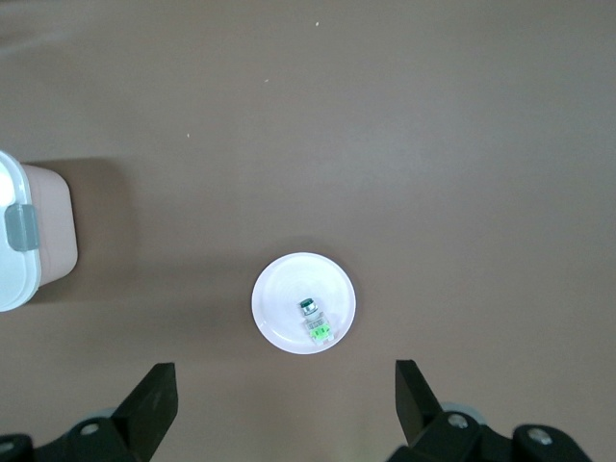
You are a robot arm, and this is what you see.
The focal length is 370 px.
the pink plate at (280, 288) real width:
19cm
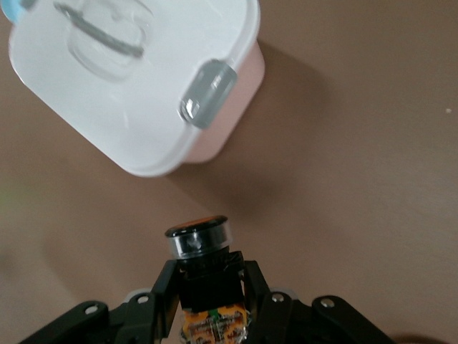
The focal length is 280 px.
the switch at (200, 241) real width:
2cm
